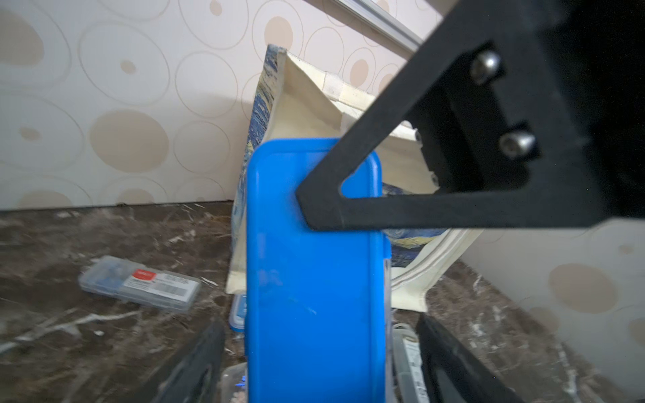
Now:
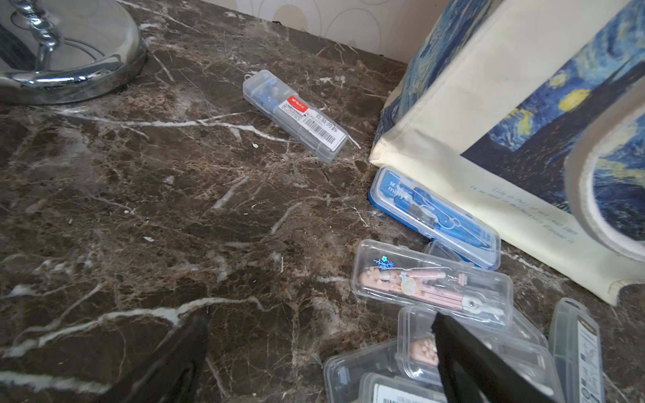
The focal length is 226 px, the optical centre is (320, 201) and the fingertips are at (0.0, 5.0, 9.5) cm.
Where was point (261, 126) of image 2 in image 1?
[106, 309]
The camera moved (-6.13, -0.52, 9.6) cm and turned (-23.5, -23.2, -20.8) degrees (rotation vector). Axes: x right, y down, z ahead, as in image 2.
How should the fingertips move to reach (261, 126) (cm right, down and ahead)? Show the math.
Match in image 1: (106, 309)
Lens distortion: small, but non-square pixels can throw off triangulation
Depth ≈ 24.9 cm
Right of the camera ≈ -6.4 cm
Down from the camera ≈ -7.7 cm
From the fingertips = (right, down, depth) − fingertips = (-6.4, -7.7, 24.9) − (0.0, 5.0, 9.5) = (-6.4, -12.7, 15.4) cm
Between the fingers? no
